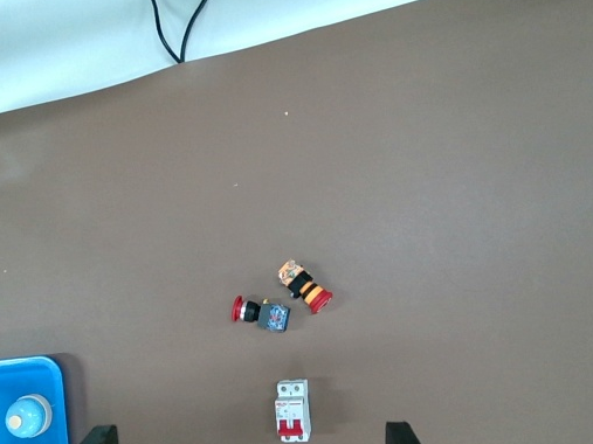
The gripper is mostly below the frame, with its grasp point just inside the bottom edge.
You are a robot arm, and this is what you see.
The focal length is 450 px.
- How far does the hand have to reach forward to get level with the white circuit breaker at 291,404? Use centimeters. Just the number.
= 39.6
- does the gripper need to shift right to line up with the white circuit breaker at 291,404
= Yes
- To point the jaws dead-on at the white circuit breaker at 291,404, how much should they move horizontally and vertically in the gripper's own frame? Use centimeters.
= right by 2.7; down by 16.3
